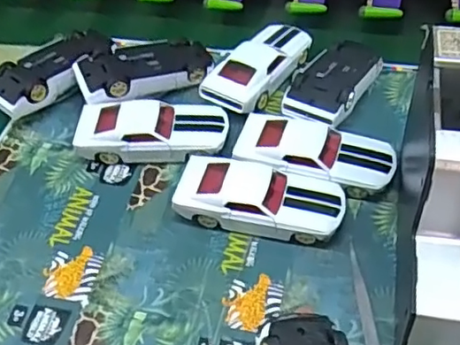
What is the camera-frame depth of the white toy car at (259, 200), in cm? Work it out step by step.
Opposite edges: (176, 185), (345, 213)
True size across the line of sight ≈ 13.2 cm
Size in the image = √((345 − 176)² + (213 − 185)²) = 171 px
Focal length ≈ 580 px
Distance from the camera = focal length × true size / size in the image = 580 × 13.2 / 171 = 44.8 cm
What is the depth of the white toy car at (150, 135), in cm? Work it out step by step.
Opposite edges: (75, 132), (229, 130)
True size across the line of sight ≈ 13.3 cm
Size in the image = √((229 − 75)² + (132 − 130)²) = 154 px
Distance from the camera = focal length × true size / size in the image = 580 × 13.3 / 154 = 50.1 cm
